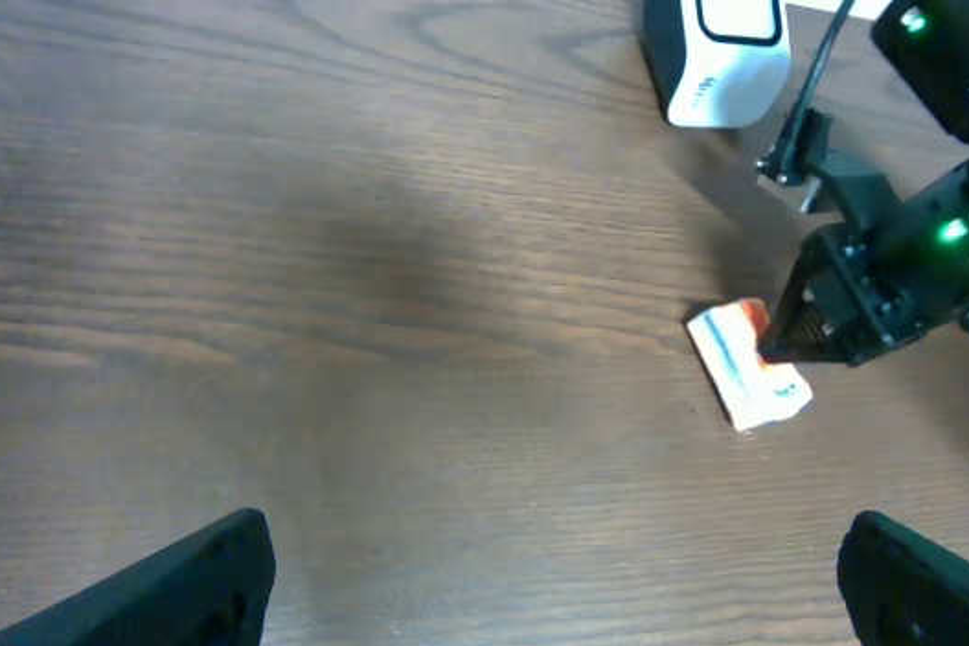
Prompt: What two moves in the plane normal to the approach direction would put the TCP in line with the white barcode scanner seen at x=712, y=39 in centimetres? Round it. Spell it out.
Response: right eleven centimetres / up seven centimetres

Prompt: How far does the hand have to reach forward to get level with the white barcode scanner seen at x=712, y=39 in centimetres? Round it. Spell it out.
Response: thirty-eight centimetres

